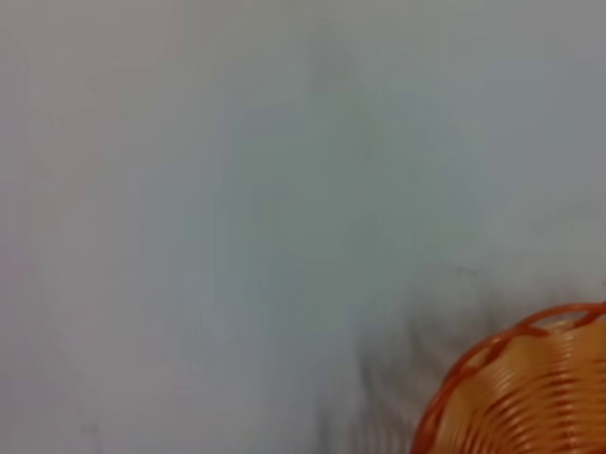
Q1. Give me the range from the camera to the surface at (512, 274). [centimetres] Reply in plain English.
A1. The estimated depth of the surface at (512, 274) from the camera is 22.4 centimetres.

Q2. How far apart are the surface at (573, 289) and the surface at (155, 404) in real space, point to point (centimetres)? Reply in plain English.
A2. The 3D distance between the surface at (573, 289) and the surface at (155, 404) comes to 16.2 centimetres.

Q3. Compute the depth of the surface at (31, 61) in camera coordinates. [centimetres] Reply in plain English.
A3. The range from the camera to the surface at (31, 61) is 24.1 centimetres.

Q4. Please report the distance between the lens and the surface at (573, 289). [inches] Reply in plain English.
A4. The camera is separated from the surface at (573, 289) by 8.7 inches.

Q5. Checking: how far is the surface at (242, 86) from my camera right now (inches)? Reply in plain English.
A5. The surface at (242, 86) sits 9.4 inches from the camera.

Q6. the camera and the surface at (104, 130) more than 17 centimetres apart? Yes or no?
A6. Yes.

